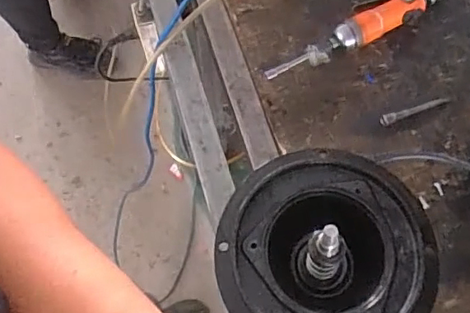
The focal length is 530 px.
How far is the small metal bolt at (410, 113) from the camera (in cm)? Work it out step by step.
Endpoints: (379, 123), (449, 99)
True size ≈ 9.5 cm
Apparent size = sqrt((449 - 379)^2 + (123 - 99)^2) = 74 px
Distance = focal length * true size / apparent size = 530 * 9.5 / 74 = 68.0 cm
